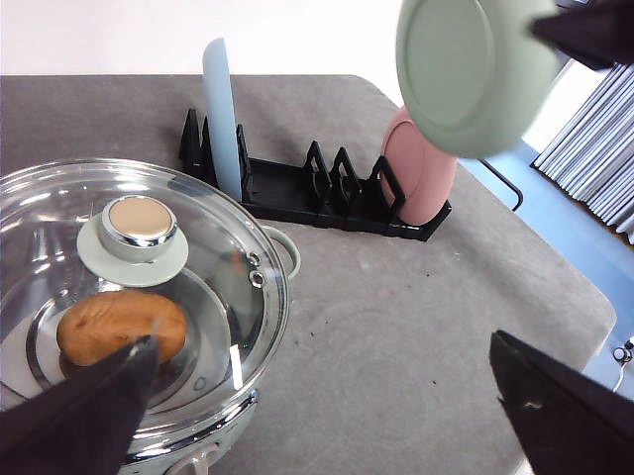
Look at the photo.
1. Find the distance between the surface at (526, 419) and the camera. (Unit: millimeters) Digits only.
94
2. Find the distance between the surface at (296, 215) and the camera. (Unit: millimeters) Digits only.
653
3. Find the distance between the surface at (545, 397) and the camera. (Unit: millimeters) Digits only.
86
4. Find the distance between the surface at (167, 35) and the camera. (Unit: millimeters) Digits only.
745
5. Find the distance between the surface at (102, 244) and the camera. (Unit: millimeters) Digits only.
298
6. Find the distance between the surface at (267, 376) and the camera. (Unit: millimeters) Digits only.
474
